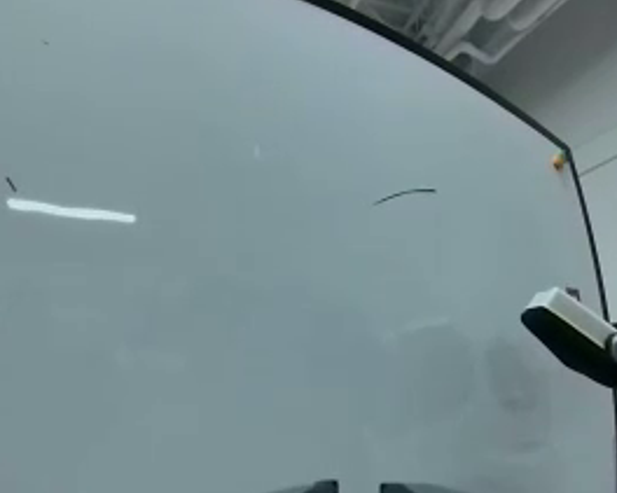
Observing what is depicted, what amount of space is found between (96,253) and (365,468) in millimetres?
227

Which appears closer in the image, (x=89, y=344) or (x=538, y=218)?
(x=89, y=344)

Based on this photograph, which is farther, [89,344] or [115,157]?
[115,157]

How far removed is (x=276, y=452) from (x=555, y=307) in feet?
0.789

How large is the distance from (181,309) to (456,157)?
340 mm

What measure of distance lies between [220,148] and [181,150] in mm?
28

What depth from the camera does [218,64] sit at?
276 mm

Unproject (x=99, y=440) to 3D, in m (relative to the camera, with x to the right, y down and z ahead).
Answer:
(-0.116, 0.099, 0.160)

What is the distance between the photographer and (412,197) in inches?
13.02

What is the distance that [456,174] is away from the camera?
1.244 ft

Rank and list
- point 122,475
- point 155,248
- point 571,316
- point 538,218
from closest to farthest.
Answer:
point 122,475 < point 155,248 < point 571,316 < point 538,218

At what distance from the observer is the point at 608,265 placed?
1318 mm

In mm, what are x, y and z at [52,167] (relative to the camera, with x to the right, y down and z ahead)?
(-155, -53, 197)

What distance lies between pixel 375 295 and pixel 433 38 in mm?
2084

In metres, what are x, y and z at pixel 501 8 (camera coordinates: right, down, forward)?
(0.839, -1.141, 1.378)

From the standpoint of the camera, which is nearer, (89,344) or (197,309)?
(89,344)

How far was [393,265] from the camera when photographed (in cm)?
29.2

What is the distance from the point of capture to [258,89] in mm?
286

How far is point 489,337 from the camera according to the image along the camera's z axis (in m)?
0.324

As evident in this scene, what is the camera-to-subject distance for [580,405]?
0.382 meters

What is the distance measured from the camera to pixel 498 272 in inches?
14.32

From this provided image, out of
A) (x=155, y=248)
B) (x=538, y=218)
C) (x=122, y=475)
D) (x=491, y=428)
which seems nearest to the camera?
(x=122, y=475)

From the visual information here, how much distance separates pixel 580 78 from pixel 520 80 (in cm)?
43.9
